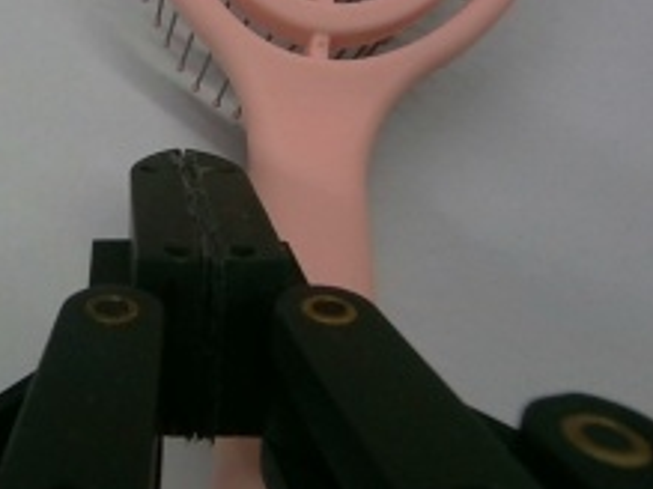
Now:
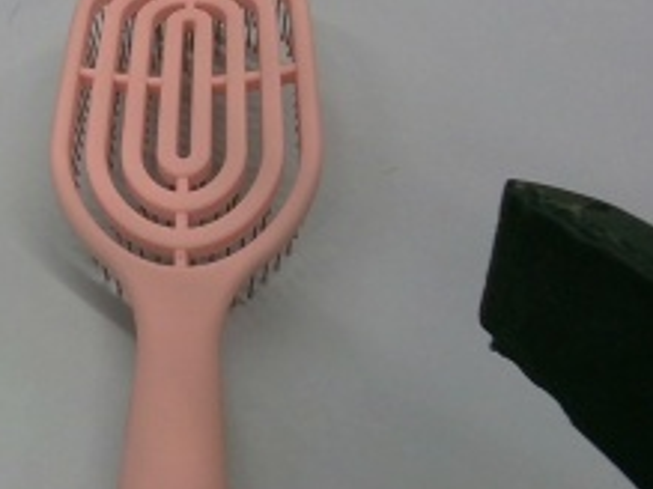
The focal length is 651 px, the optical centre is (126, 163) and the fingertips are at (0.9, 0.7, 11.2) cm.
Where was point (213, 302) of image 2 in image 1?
[366, 112]
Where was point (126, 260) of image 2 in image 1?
[242, 40]
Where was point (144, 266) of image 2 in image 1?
[267, 52]
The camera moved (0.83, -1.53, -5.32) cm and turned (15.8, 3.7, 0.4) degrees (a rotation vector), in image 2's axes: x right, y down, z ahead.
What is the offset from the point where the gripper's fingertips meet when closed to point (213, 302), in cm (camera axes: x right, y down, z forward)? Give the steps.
In image 1: (366, 112)
Lens distortion: small
Without the rotation = (366, 112) rotated by (-15.8, -3.7, -0.4) degrees = (323, 291)
Shift in x = 323 − 213 = 110 px
Pixels from centre = 323 − 126 = 197 px
Depth = (focal length × move right − pixels from centre × move ahead) ÷ shift = (651 × 0.83 − 197 × (-5.32)) ÷ 110 = (540.33 − (-1048.04)) ÷ 110 = 1588.37 ÷ 110 = 14.4 cm
Right of the camera = (x − centre x) × depth ÷ focal length = (213 − 126) × 14.4 ÷ 651 = 1.9 cm
Down from the camera = (y − centre y) × depth ÷ focal length = (302 − 163) × 14.4 ÷ 651 = 3.1 cm
Offset = (right, down, depth) − fingertips = (1.9, 3.1, 14.4) − (0.9, 0.7, 11.2) = (1.0, 2.4, 3.2) cm
Between the fingers? no
